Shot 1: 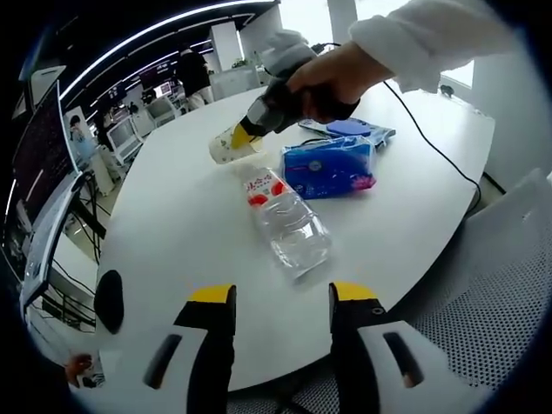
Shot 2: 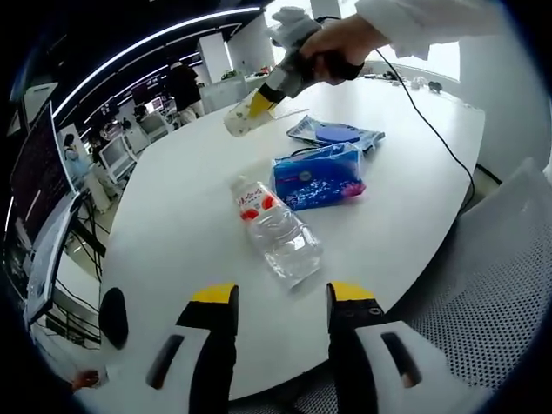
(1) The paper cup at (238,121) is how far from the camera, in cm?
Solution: It's 28.6 cm away.
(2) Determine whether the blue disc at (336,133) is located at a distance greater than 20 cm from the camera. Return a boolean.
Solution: true
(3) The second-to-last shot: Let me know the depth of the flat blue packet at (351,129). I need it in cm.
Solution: I'd say 36.1 cm.
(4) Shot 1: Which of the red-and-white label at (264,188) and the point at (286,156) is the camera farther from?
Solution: My answer is the point at (286,156).
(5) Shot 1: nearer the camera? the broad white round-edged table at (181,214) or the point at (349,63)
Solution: The point at (349,63) is closest.
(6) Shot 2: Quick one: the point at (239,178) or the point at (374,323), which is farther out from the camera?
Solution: My answer is the point at (239,178).
